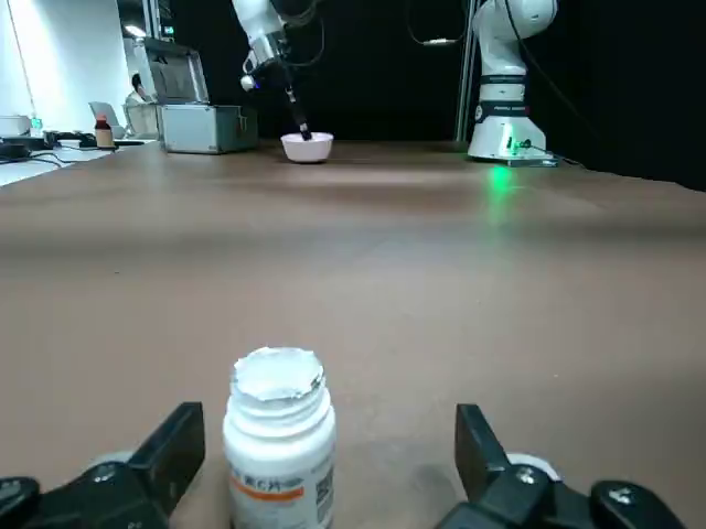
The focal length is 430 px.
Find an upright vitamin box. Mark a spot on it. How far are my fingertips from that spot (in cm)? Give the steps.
Where the fingertips would meet: at (332, 409), depth ≈ 15.6 cm
Upright vitamin box: at (278, 435), depth ≈ 11.7 cm
Forward = object depth − fingertip depth = 11.7 − 15.6 = -3.9 cm
Right of the fingertips ≈ -1.3 cm
Down from the fingertips ≈ -0.5 cm
Straight-line distance = √(forward² + right² + down²) = √((-3.9)² + (-1.3)² + (-0.5)²) = 4.1 cm
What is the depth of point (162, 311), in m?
0.276
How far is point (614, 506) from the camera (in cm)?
8.5
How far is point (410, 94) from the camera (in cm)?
169.9
